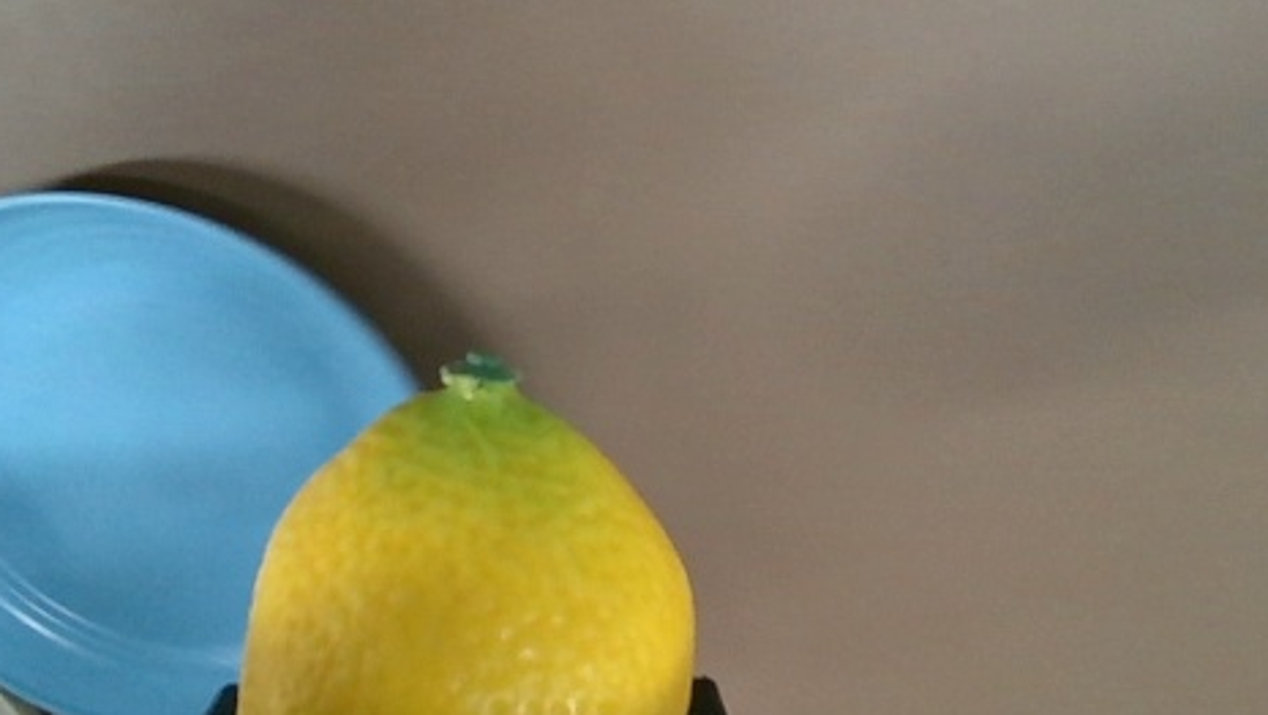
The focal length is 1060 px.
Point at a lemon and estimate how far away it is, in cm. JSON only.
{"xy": [467, 661], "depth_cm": 11.9}
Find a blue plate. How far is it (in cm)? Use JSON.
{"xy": [80, 394], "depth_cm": 33.3}
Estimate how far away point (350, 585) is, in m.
0.125
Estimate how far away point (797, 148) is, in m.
0.279
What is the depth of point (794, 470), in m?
0.323
